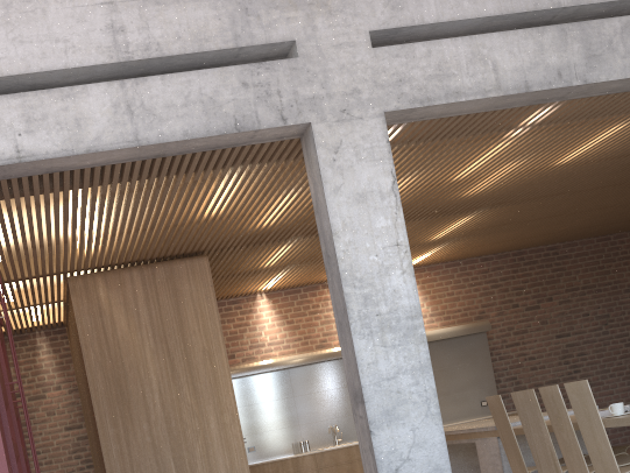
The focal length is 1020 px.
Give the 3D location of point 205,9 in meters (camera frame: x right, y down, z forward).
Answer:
(-0.74, -1.47, 7.29)

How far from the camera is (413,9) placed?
25.1ft

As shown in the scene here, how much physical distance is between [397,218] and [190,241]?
3.71 meters

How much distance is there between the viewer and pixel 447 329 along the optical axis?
15021mm

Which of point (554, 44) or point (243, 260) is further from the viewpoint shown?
point (243, 260)

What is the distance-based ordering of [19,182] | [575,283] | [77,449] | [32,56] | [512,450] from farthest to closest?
1. [575,283]
2. [77,449]
3. [512,450]
4. [19,182]
5. [32,56]

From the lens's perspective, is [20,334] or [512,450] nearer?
[512,450]

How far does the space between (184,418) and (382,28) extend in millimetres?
4721

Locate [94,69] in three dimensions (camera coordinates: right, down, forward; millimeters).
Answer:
(-1458, -1077, 7096)

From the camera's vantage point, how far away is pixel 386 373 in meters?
7.04

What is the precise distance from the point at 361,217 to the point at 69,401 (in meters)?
8.15

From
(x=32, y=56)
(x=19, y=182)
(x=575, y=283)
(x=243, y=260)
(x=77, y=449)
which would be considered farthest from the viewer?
(x=575, y=283)

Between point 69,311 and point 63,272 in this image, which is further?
point 69,311

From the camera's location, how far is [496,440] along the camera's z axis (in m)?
9.02

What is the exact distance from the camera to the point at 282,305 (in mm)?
15124

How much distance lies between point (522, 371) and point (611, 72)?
8.56 m

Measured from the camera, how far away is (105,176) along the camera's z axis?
750 centimetres

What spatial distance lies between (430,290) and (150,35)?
9.27m

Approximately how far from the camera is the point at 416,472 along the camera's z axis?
6.94m

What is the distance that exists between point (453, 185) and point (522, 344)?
615 cm

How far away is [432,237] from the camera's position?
13.3m

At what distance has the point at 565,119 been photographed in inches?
345

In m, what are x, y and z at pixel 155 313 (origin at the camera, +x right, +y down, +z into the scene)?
(-1.66, 0.78, 10.66)
